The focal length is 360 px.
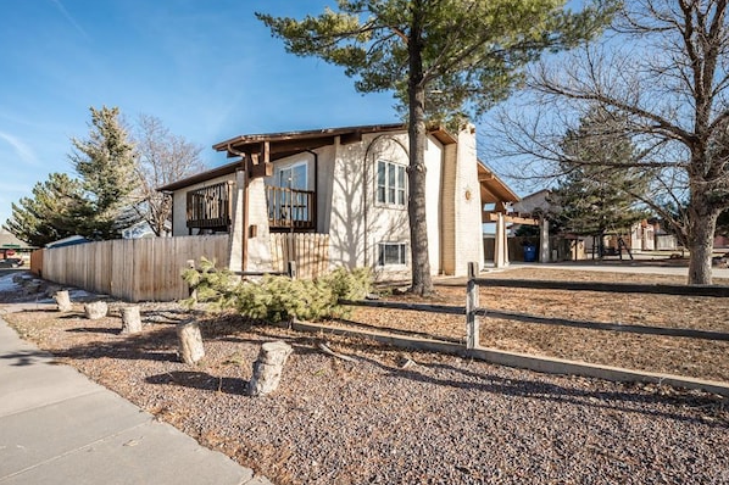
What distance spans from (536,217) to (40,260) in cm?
3051

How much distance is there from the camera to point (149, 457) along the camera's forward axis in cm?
277

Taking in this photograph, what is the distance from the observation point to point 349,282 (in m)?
6.30

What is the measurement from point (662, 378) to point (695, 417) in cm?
59

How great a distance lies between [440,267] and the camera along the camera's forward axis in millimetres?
14586

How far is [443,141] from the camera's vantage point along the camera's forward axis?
48.4ft

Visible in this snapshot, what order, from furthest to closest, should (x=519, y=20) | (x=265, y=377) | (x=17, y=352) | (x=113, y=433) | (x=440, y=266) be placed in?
(x=440, y=266), (x=519, y=20), (x=17, y=352), (x=265, y=377), (x=113, y=433)

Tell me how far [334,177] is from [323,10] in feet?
14.9

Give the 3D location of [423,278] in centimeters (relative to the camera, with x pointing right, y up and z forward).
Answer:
(150, -90, 911)

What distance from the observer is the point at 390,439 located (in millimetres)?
2890

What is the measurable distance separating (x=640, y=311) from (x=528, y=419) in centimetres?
551

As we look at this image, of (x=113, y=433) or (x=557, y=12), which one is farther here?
(x=557, y=12)

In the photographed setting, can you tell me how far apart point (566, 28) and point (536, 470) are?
8.23 meters

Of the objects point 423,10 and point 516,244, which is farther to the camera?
point 516,244

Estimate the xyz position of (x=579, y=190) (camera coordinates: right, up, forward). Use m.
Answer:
(5.23, 1.26, 8.67)

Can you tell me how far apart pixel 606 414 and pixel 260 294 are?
4768 millimetres

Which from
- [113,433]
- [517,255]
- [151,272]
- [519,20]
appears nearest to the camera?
[113,433]

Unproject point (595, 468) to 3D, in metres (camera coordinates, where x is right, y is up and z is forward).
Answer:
(1.56, -1.52, 2.44)

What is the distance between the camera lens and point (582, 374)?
13.0ft

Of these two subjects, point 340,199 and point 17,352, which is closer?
point 17,352

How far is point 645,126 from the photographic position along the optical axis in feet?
22.4

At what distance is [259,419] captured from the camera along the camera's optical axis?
3287 mm

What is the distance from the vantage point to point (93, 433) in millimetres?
3154
